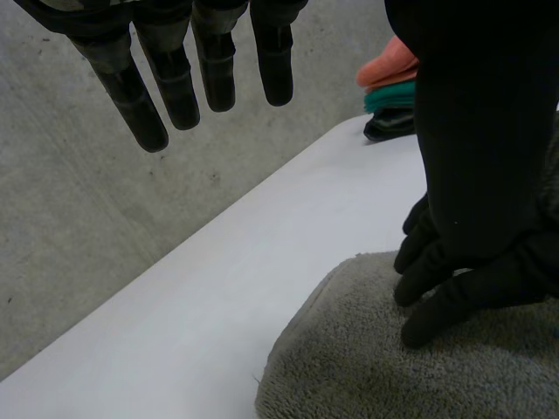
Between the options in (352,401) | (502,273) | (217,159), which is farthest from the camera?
(217,159)

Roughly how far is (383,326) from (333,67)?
0.894 metres

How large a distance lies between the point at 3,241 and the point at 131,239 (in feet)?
0.635

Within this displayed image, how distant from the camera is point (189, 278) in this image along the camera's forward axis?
531mm

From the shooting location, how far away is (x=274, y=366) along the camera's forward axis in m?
0.165

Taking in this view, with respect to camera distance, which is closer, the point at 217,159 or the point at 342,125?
the point at 217,159

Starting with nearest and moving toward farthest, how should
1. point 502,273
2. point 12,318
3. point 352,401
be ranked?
point 502,273, point 352,401, point 12,318

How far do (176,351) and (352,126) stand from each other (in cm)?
68.7

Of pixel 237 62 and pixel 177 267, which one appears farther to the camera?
pixel 237 62

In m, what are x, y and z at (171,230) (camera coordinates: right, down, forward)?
(-0.224, 0.038, 0.707)

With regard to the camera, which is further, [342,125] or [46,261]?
[342,125]

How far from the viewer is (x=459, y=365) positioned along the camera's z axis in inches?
7.31

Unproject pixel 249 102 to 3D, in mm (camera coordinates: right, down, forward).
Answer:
(-73, -259, 807)

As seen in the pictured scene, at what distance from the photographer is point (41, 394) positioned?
44.4cm

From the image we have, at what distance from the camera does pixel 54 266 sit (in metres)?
0.585

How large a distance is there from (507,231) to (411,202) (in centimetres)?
27.9

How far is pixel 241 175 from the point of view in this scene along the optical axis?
2.629 feet

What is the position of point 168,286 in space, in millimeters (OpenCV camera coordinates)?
(-180, 120, 549)

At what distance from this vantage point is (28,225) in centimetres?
56.1

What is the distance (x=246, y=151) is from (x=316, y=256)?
1.489 feet

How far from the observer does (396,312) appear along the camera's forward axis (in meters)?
0.224

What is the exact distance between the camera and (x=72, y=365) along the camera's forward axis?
0.471 m

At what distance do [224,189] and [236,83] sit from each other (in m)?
0.247
